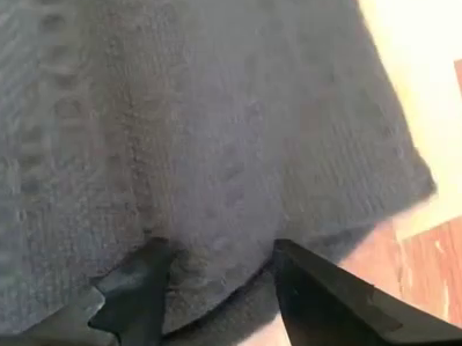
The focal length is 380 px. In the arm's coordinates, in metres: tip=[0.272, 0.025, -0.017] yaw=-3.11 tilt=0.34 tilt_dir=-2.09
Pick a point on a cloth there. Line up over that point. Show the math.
Cloth there: pixel (213, 278)
Spot straight below the gripper: (224, 262)
Offset right in the picture ≈ -0.004 m
Offset up in the picture ≈ -0.003 m
Picture right, in the arm's axes = (cos(yaw), sin(yaw)) = (cos(-3.11), sin(-3.11)) = (-1.000, -0.032)
Picture up, in the arm's axes = (-sin(yaw), cos(yaw)) = (0.032, -1.000)
Move = offset right × picture right + offset up × picture up = -0.004 × (-1.000, -0.032) + (-0.003) × (0.032, -1.000) = (0.004, 0.003) m
New position = tip + move = (0.272, 0.025) + (0.004, 0.003) = (0.276, 0.028) m
Distance to move = √(0.004² + 0.003²) = 0.005 m
Lined up before the move (within 0.02 m)? 0.005 < 0.02, so yes
